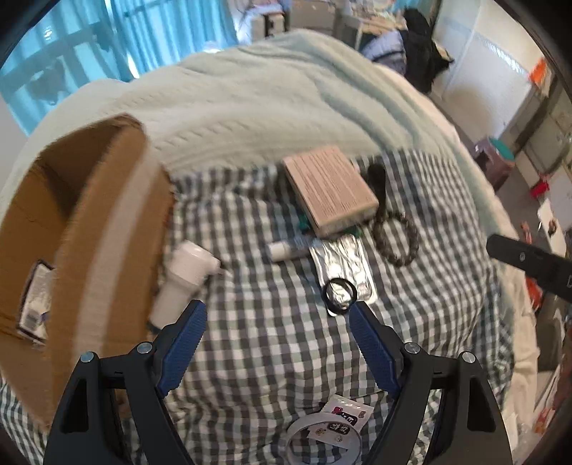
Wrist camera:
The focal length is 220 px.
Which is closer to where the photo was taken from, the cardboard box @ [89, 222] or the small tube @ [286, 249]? cardboard box
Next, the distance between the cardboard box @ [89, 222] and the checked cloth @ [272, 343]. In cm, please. 19
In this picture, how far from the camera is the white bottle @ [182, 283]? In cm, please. 20
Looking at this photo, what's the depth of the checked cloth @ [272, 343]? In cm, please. 20
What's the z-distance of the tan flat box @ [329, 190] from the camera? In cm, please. 23
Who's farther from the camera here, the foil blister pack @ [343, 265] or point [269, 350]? foil blister pack @ [343, 265]
